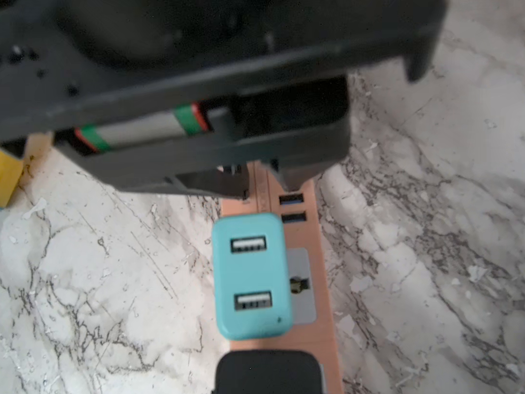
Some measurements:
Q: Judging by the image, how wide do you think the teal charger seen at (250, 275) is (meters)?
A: 0.025
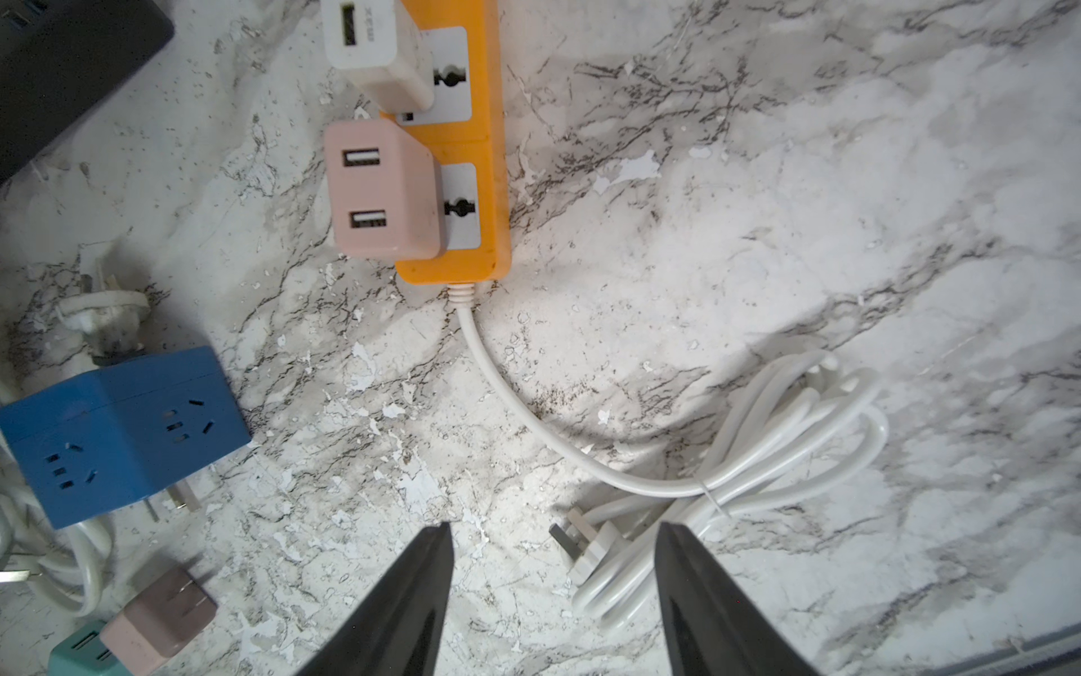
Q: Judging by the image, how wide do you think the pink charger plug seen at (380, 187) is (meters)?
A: 0.041
